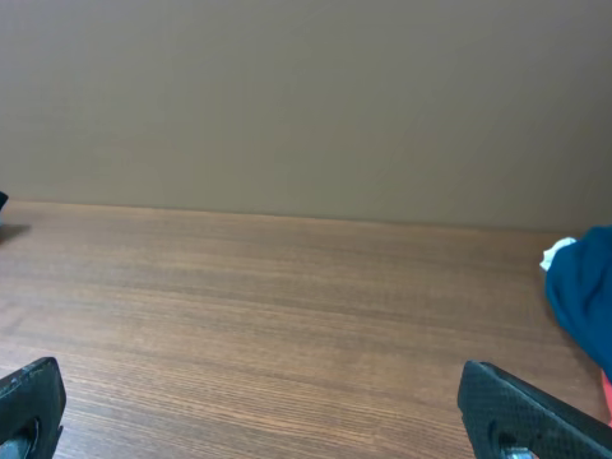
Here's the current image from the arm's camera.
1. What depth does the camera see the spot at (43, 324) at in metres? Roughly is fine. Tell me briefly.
About 0.40 metres.
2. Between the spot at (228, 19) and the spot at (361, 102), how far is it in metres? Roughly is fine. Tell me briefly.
0.21 metres or so.
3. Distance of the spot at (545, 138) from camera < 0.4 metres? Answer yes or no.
no
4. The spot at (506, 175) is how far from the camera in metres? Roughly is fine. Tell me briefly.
Approximately 0.57 metres.
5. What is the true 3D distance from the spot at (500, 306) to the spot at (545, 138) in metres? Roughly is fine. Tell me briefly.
That's roughly 0.24 metres.
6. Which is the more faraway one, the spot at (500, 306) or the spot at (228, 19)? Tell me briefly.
It's the spot at (228, 19).
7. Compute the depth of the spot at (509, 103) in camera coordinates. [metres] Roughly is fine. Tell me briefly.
The spot at (509, 103) sits about 0.53 metres away.
